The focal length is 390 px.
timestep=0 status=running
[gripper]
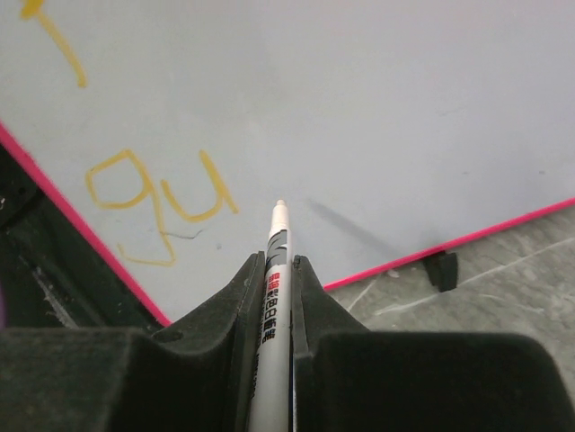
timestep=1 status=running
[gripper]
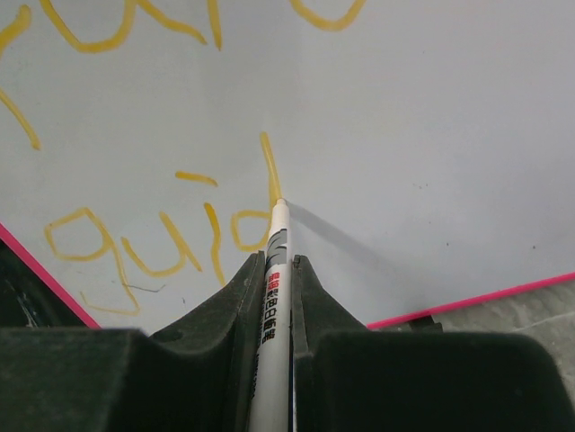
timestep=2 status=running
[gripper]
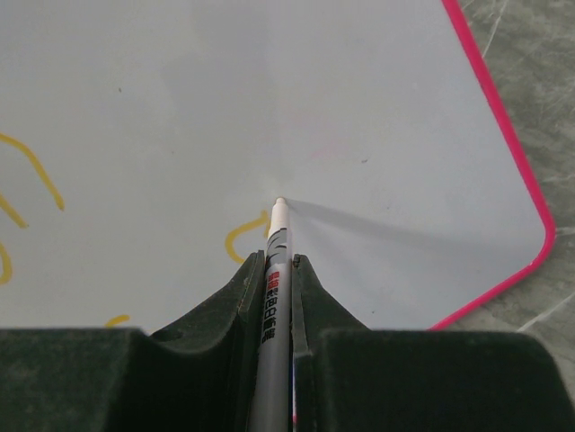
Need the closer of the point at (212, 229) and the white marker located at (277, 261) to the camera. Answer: The white marker located at (277, 261) is nearer the lens.
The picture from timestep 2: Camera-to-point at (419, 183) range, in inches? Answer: 7.7 inches from the camera.
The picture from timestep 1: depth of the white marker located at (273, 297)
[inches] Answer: Roughly 4.7 inches.
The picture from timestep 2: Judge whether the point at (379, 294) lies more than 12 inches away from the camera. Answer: No.
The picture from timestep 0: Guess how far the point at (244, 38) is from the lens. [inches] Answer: About 6.6 inches from the camera.
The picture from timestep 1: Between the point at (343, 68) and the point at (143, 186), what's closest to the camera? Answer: The point at (343, 68) is closer.
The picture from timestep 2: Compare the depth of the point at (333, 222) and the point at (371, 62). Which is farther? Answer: The point at (333, 222) is more distant.
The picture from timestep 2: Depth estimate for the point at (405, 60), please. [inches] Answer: Estimated at 6.6 inches.
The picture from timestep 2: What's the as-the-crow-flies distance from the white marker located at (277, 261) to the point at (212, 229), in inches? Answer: Looks like 2.8 inches.
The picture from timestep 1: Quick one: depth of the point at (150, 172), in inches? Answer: I'd say 6.9 inches.
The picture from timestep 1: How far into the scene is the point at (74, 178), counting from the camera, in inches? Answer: It's roughly 6.8 inches from the lens.
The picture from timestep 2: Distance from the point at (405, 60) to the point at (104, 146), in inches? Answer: It's about 5.4 inches.
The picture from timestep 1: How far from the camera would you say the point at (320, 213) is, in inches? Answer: The camera is 7.7 inches from the point at (320, 213).
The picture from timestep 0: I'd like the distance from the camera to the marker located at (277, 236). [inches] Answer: Its depth is about 6.1 inches.
